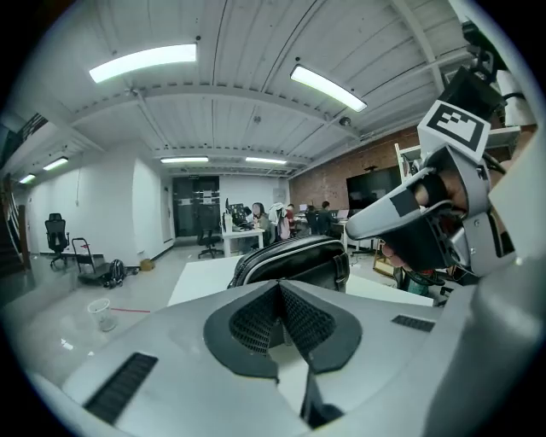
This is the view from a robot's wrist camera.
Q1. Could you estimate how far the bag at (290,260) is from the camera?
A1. 0.18 m.

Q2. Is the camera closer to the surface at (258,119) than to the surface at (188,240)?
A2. Yes.

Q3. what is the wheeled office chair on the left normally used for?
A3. it's used for sitting on, usually while working at a desk.

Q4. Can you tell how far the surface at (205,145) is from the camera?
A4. 2.76 m.

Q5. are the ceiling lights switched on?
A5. yes, they're lit

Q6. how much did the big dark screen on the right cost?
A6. can't tell from the photo

